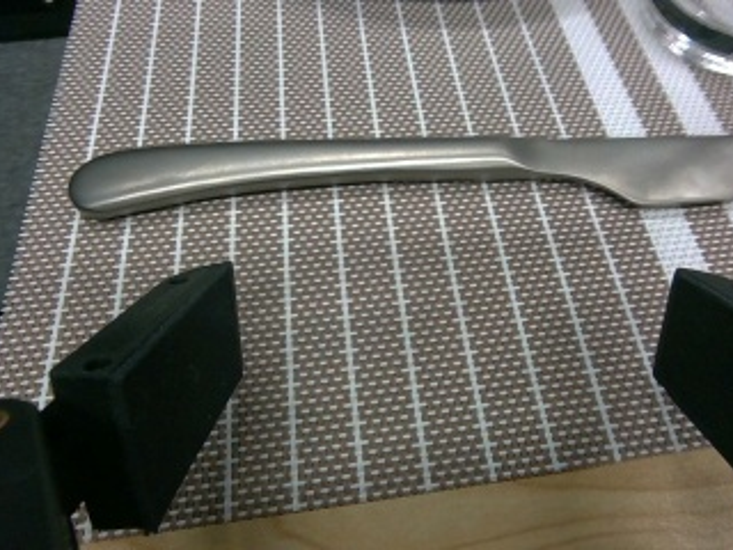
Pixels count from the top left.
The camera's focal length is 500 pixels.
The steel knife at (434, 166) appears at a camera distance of 4.9 in.
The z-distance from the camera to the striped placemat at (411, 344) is 4.2 in.
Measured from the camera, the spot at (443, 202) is 4.9 in away.
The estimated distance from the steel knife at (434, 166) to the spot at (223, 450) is 3.1 in.
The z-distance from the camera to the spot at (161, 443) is 2.7 in.
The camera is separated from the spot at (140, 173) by 4.9 in.
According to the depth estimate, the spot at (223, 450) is 3.9 in from the camera.
